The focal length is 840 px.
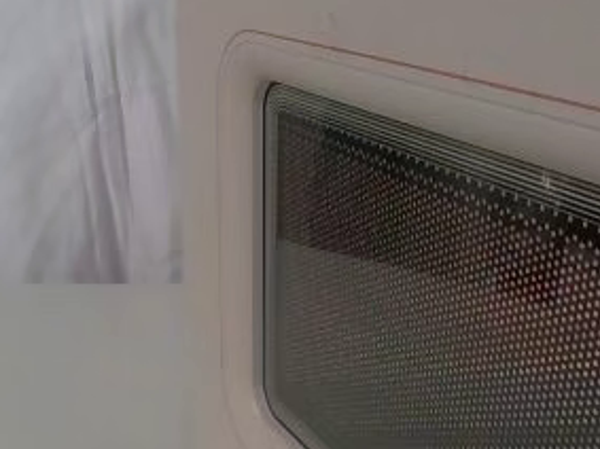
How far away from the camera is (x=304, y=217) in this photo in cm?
27.3

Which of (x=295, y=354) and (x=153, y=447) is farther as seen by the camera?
(x=153, y=447)

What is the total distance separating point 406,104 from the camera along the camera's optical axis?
216mm

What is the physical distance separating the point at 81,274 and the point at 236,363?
0.389 meters

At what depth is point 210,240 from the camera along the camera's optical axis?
32.8 centimetres

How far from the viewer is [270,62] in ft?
0.877

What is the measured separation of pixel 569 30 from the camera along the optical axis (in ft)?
0.573

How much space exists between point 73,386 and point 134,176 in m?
0.224

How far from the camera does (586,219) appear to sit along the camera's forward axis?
0.180 metres

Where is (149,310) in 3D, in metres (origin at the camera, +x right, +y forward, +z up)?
(-0.103, 0.584, -0.060)

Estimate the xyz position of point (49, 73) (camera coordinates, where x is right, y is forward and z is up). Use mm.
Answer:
(-186, 647, 112)

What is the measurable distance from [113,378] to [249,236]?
23.0cm

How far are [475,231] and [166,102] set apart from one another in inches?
18.83

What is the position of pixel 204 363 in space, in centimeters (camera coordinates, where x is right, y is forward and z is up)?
(-4.0, 35.4, -5.9)

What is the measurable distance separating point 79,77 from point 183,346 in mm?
240

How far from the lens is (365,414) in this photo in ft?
0.859

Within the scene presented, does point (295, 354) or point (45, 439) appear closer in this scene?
point (295, 354)

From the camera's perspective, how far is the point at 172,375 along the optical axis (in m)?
0.496

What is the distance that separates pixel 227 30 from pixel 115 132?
39.0cm

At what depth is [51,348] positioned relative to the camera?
1.738 ft
